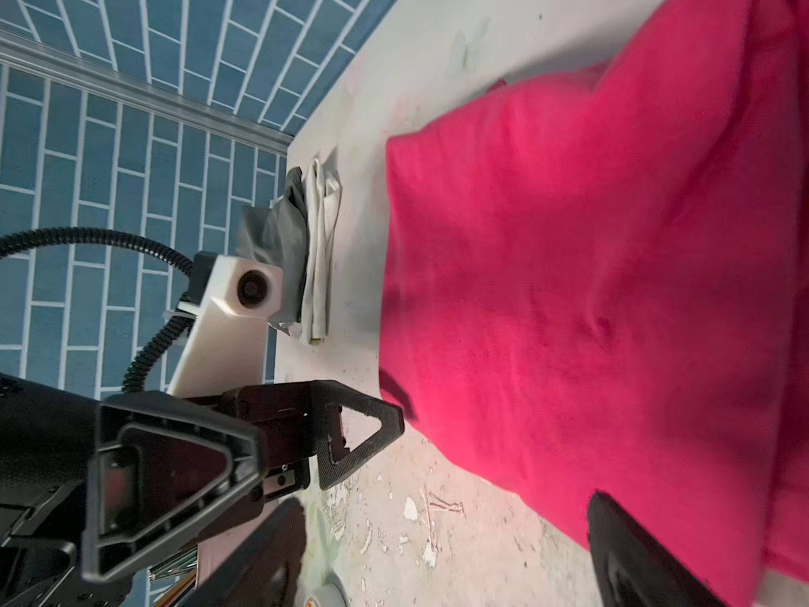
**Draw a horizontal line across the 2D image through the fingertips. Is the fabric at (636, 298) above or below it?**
above

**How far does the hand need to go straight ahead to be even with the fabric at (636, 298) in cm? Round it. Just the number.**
5

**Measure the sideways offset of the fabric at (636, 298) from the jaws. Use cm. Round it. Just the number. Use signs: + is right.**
7

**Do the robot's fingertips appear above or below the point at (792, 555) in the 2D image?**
above

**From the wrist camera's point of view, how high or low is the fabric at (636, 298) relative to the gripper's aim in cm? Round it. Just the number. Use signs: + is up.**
4

